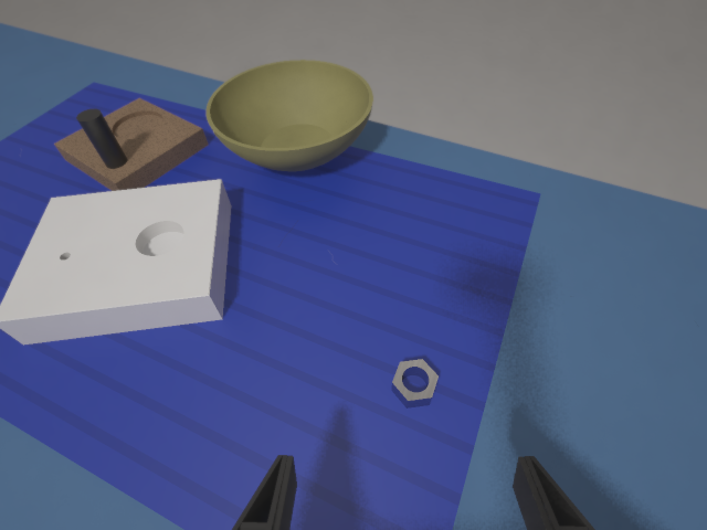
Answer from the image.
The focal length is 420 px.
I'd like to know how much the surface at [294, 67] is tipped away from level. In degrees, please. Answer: around 75 degrees
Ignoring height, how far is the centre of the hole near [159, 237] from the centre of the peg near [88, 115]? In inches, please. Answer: around 4.0 inches
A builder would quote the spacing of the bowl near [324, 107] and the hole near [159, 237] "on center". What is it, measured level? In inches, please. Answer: around 5.1 inches
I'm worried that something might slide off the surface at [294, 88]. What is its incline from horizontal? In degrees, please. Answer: around 55 degrees
